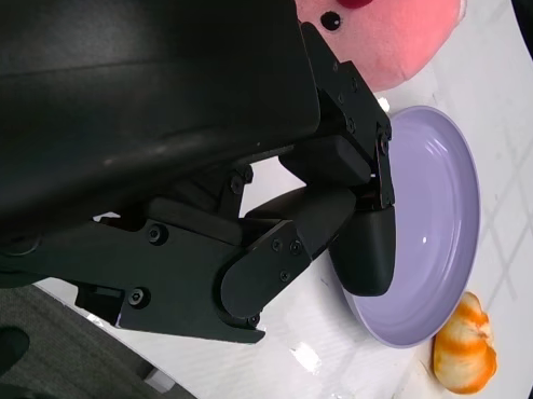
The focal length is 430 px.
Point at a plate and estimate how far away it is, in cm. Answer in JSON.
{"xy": [436, 219], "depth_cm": 41.5}
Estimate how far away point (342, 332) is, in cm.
34.5
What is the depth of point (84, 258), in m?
0.07
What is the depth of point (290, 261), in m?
0.11
